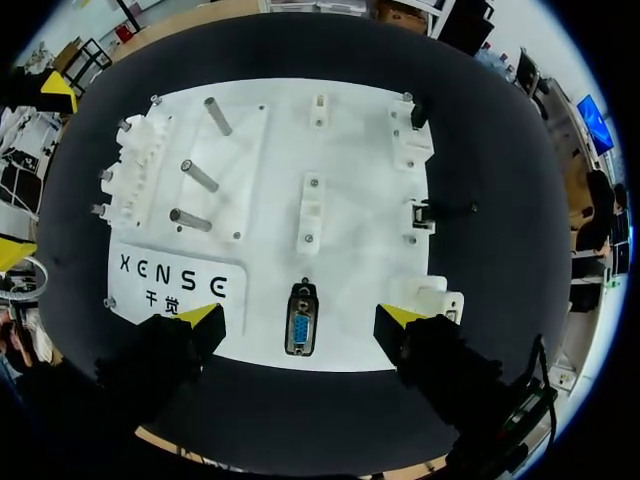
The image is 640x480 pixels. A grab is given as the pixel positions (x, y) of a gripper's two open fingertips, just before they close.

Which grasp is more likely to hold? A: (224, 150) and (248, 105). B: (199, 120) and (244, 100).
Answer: A

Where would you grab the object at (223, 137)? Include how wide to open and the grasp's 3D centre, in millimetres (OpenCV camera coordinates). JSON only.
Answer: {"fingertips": [[164, 189], [263, 206]], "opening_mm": 85, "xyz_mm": [-70, -26, 134]}

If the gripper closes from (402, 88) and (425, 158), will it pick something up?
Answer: Yes

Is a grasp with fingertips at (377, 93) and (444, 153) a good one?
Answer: Yes

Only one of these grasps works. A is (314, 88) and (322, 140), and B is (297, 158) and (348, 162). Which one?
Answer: A

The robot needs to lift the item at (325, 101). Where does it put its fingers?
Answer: [[297, 111], [341, 114]]

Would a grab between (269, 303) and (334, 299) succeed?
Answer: Yes

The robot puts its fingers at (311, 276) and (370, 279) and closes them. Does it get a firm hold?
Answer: No

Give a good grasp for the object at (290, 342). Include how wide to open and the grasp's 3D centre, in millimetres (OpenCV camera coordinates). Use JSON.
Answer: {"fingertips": [[271, 311], [331, 318]], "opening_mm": 38, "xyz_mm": [-4, 52, 127]}

